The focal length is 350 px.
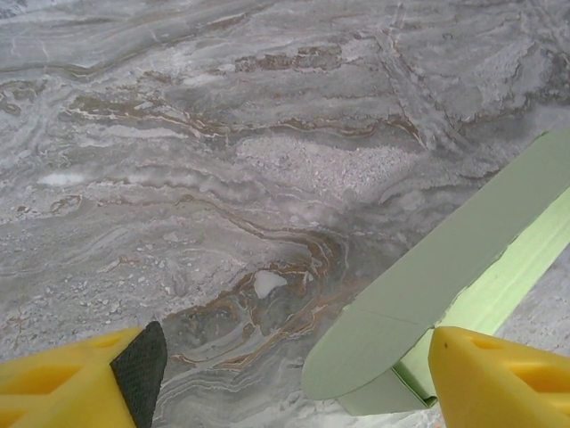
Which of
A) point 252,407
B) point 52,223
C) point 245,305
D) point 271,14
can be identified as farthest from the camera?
point 271,14

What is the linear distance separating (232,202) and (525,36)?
0.429 metres

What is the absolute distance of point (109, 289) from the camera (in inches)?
8.79

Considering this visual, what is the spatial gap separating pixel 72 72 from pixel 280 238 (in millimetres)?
270

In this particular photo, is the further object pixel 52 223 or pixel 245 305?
pixel 52 223

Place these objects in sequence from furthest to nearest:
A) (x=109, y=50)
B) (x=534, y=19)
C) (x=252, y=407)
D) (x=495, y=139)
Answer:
(x=534, y=19) → (x=109, y=50) → (x=495, y=139) → (x=252, y=407)

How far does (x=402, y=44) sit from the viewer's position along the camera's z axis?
400 mm

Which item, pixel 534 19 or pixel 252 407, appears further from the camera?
pixel 534 19

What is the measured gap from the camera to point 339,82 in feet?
1.160

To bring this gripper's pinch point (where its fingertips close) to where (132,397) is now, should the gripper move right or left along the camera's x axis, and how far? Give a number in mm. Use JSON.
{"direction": "left", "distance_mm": 36}

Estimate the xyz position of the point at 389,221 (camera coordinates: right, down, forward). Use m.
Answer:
(0.076, 0.005, 0.266)

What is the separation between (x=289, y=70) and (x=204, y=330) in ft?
0.877

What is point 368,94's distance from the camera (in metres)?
0.347

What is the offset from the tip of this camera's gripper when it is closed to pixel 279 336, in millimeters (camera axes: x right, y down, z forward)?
(-8, 40, 122)

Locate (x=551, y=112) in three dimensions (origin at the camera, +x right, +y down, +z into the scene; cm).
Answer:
(26.6, -10.3, 35.0)

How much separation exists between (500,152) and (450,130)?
0.048 metres

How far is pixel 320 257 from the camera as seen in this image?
0.807 feet

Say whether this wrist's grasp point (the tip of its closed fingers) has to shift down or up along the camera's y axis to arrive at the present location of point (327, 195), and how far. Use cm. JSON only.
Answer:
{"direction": "up", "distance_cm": 5.0}

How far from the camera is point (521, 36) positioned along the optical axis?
1.401 ft

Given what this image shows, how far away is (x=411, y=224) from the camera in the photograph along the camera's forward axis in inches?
10.47

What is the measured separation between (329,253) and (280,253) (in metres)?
0.035

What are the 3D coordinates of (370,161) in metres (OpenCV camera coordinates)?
(0.069, -0.045, 0.298)

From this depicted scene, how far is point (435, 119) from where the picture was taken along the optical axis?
332 millimetres

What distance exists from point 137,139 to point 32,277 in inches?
5.18

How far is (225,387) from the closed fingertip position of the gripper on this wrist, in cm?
12.8

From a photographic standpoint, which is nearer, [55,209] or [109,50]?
[55,209]

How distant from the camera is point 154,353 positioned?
0.088m
